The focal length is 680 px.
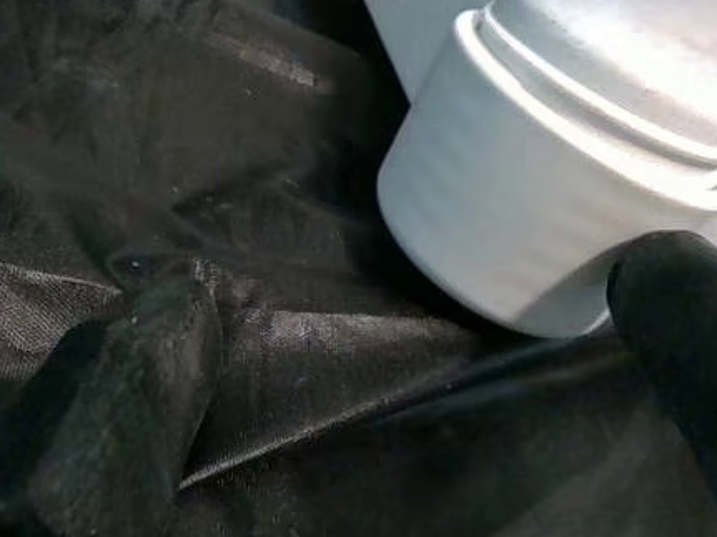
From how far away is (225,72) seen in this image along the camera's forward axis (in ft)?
0.503

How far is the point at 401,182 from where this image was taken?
115 mm

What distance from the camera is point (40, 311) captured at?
9.6 centimetres

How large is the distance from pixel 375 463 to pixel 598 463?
0.046 metres

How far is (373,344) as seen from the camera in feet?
0.364

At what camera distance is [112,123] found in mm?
130

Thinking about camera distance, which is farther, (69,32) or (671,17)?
(69,32)

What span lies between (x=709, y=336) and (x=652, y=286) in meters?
0.011

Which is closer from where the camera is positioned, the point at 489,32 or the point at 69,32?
the point at 489,32

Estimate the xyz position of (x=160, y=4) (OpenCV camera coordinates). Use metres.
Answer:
(-0.047, -0.063, 0.157)

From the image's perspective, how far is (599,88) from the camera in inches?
3.42

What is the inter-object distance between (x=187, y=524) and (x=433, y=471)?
3.9cm

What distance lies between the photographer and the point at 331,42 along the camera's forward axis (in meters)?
0.187

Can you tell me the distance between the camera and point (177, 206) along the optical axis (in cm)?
12.1

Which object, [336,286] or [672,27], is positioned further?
[336,286]

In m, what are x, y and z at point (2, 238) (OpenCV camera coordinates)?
(-0.052, -0.004, 0.098)

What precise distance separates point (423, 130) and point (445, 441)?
0.165ft

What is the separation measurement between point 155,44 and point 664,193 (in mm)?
113

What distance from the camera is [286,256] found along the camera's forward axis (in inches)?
4.65

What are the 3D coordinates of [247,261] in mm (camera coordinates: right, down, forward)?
(-19, -1, 115)

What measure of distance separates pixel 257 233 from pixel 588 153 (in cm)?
5.9
